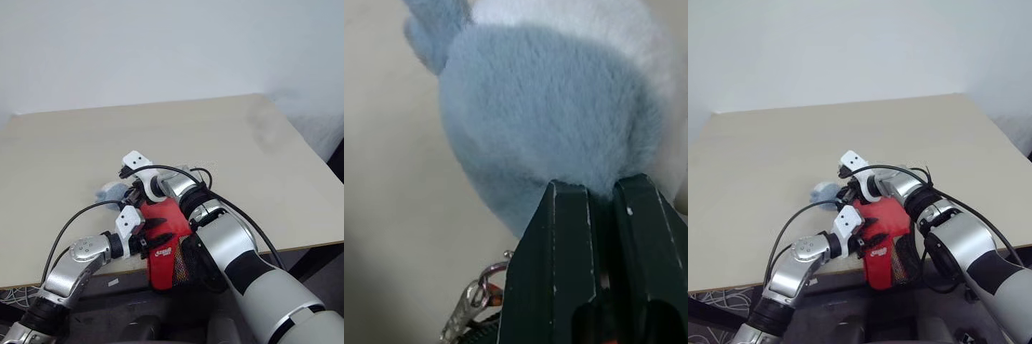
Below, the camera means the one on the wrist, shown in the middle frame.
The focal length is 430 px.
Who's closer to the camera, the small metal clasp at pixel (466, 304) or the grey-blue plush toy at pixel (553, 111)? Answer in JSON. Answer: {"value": "grey-blue plush toy"}
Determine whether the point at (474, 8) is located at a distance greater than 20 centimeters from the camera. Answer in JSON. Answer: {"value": false}
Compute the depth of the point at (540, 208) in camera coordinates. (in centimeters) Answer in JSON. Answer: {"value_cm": 8.3}
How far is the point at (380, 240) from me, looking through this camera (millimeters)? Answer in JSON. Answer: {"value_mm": 169}
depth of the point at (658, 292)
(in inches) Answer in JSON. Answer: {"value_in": 2.4}
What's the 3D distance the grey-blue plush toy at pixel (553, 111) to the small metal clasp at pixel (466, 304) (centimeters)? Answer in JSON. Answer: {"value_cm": 8.5}
